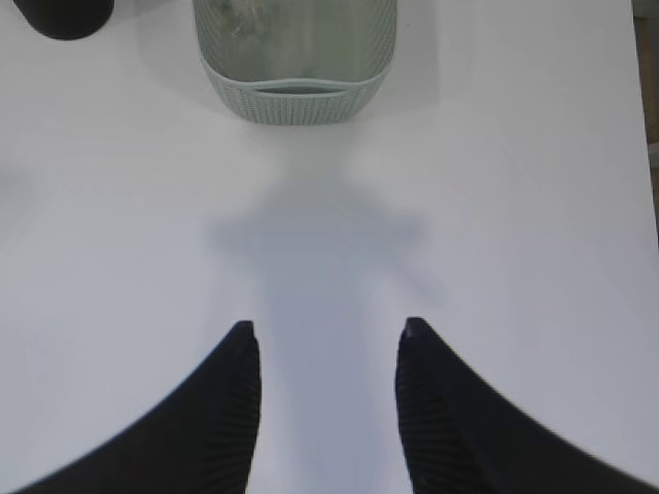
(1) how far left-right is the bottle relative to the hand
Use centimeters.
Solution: left by 21.7
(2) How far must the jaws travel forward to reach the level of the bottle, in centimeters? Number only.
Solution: 36.9
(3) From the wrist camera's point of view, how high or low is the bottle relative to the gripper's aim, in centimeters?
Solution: up by 5.5
